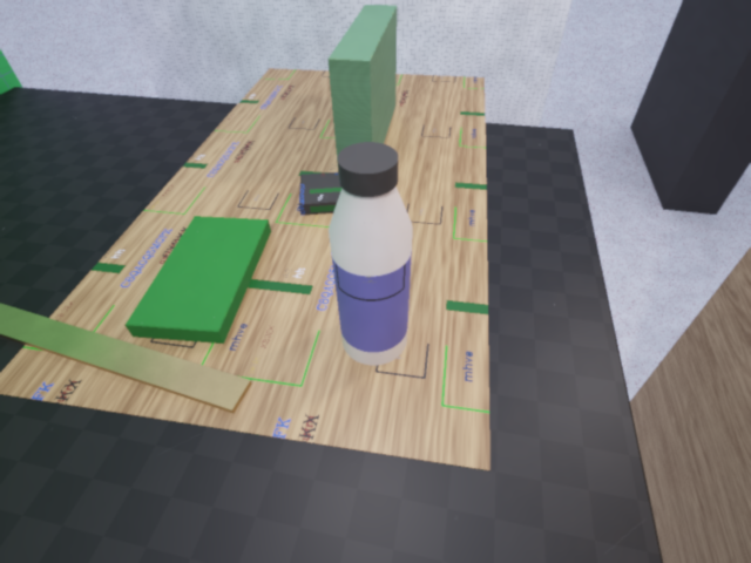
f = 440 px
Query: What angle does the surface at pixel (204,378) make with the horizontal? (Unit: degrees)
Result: 0
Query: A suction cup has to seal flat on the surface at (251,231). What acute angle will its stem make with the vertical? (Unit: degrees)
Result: 0
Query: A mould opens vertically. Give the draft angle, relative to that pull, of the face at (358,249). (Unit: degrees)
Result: 19
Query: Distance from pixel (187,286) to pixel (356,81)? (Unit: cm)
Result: 23.1
